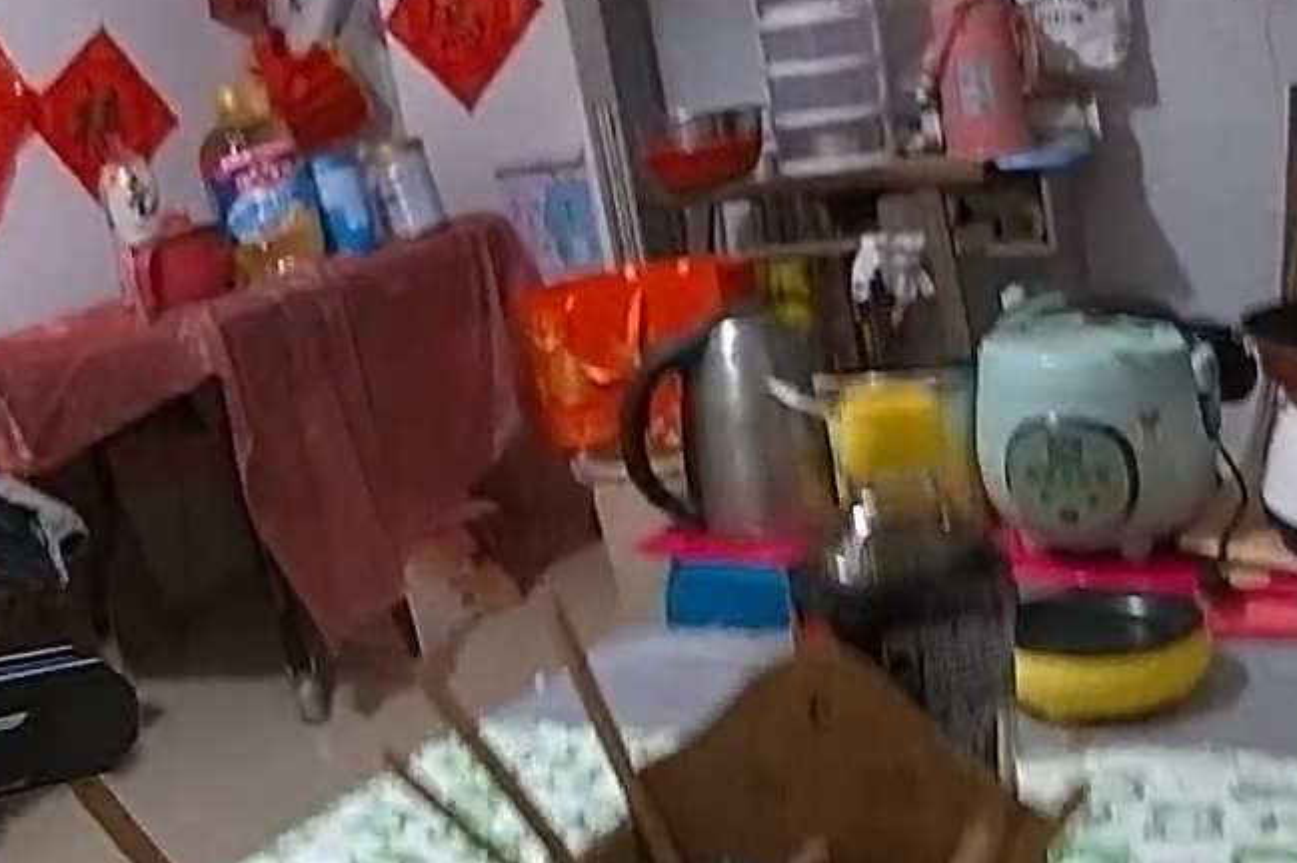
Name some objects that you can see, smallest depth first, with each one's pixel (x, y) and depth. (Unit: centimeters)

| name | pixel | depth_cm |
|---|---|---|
| soy sauce bottle | [912, 578] | 37.4 |
| yellow round container | [1084, 656] | 75.3 |
| stainless steel kettle | [758, 460] | 120.7 |

